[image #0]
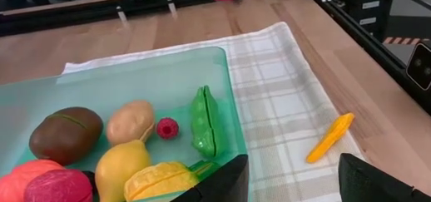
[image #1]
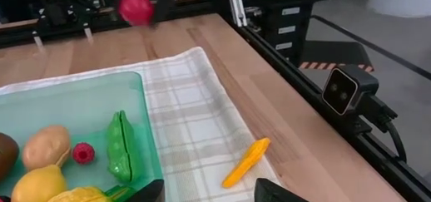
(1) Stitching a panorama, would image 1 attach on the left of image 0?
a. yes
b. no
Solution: b. no
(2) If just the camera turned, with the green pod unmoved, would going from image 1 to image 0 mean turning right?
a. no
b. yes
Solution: a. no
